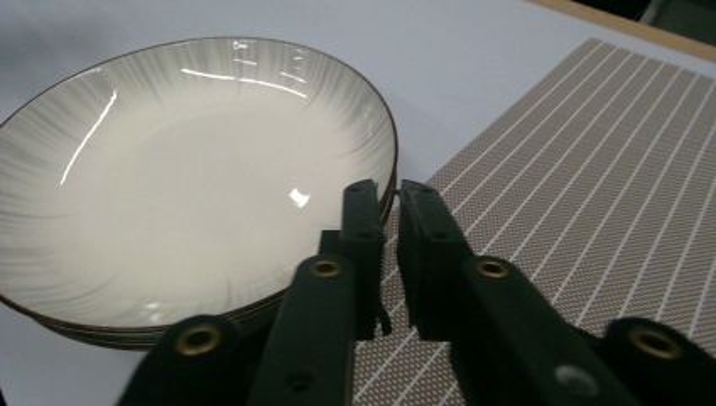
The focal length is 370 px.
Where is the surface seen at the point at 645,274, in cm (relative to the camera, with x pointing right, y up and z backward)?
(14.0, -3.4, -17.6)

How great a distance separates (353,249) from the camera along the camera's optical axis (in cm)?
7.8

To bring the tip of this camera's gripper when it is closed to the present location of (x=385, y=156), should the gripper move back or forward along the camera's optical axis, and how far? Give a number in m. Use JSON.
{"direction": "forward", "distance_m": 0.055}

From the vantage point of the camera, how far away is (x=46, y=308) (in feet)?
0.453

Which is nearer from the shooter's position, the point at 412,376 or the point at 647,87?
the point at 412,376

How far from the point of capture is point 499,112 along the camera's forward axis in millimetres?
258

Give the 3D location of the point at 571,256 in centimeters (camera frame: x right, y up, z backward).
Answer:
(10.8, -2.6, -18.3)

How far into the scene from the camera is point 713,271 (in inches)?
6.98

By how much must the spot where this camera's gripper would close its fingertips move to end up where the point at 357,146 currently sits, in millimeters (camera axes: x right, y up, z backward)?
(-9, 39, -82)

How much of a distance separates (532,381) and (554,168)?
0.682ft

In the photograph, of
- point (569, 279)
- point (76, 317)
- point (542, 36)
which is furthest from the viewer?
point (542, 36)

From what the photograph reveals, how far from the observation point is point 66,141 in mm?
196

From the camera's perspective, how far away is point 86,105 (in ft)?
0.666

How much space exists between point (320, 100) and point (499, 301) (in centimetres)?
17.8

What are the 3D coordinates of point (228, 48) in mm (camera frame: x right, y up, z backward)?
(-78, 95, -223)

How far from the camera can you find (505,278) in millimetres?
68

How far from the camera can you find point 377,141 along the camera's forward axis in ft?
0.586

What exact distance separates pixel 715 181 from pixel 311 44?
29.3 centimetres

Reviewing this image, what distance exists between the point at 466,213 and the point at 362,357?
3.77 inches

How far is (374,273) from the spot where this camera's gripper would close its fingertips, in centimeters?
3.5

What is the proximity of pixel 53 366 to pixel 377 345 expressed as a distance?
0.421 ft

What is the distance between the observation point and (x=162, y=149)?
213mm

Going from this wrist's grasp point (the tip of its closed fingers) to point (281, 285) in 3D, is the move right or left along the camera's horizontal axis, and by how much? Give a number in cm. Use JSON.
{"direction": "left", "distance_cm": 4.2}

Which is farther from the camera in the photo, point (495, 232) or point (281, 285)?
point (495, 232)

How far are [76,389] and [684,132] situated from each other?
364 millimetres

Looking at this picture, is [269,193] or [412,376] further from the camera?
[269,193]

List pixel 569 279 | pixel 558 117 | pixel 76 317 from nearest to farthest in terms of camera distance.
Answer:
pixel 76 317 < pixel 569 279 < pixel 558 117
